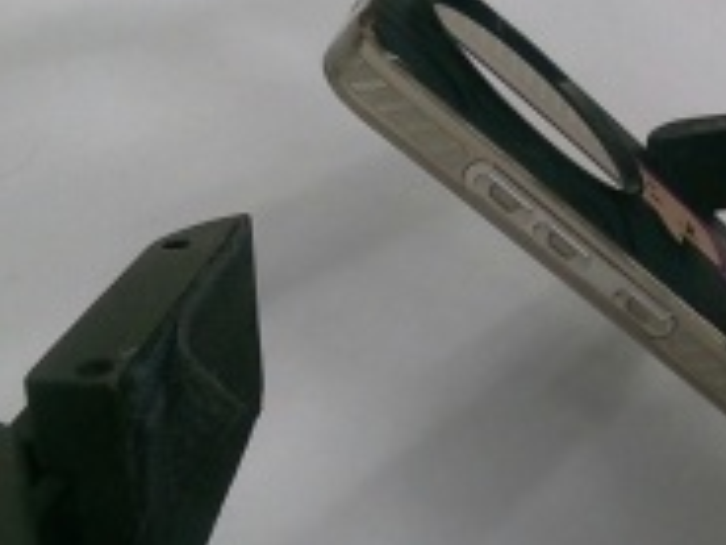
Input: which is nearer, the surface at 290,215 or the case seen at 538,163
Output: The case seen at 538,163
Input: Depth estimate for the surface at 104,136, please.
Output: 22.4 cm
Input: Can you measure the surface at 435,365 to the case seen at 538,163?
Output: 11.3 cm
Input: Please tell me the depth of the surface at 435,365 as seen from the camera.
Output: 23.9 cm
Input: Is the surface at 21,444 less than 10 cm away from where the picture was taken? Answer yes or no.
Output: Yes
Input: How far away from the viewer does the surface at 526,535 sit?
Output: 22.9 cm
